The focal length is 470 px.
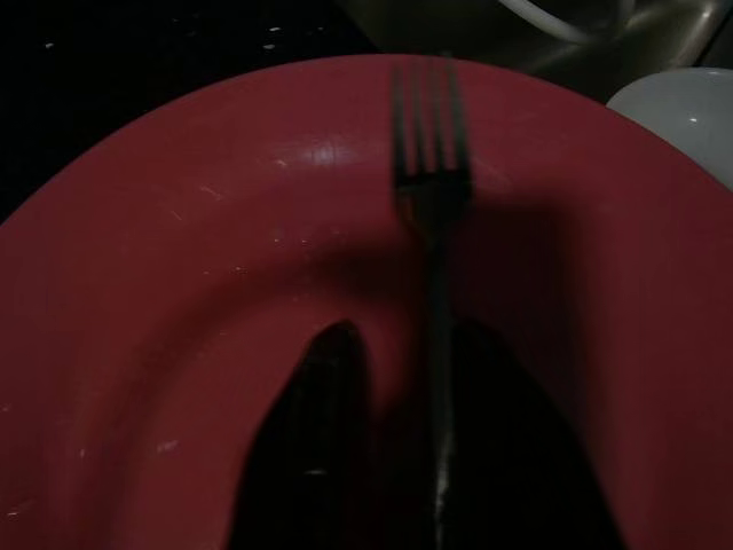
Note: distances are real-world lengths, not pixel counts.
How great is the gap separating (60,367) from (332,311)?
65mm

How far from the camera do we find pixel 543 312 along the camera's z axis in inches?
4.63

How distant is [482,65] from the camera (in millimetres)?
127

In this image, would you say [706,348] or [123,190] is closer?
[706,348]

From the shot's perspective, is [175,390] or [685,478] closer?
[685,478]

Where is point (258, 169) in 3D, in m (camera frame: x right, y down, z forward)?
(-0.031, -0.029, 0.130)

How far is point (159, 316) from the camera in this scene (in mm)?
120

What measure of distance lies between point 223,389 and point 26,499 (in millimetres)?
43

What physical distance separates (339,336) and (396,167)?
5.3cm

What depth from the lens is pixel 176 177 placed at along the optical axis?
126 mm

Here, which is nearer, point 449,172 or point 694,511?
point 694,511

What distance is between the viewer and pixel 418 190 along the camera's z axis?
0.13 metres

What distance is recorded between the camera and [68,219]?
0.12 metres

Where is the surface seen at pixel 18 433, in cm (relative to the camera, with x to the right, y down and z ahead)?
(-7.4, 3.4, 9.8)

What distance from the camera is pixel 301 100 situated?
0.432 ft

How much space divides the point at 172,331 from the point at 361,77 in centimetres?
8.6

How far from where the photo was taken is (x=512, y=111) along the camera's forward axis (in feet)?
0.41

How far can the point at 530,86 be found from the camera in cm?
12.5

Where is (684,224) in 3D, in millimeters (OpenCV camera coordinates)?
(74, -12, 109)

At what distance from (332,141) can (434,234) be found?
0.04 m
